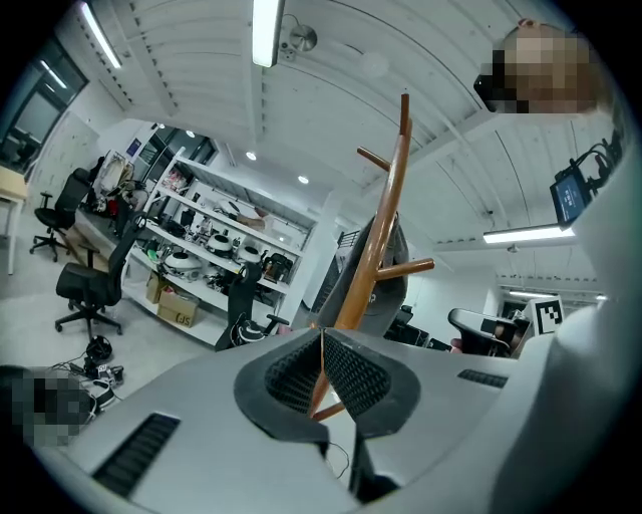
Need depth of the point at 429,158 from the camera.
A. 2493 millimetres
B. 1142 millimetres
B.
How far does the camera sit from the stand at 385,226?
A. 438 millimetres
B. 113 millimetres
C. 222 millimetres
C.
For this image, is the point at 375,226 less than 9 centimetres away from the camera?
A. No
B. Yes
A.
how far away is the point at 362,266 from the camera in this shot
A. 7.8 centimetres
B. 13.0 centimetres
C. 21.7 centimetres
C.
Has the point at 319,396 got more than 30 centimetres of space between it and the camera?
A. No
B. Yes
A.
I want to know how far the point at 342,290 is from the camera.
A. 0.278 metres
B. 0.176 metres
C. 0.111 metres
A.
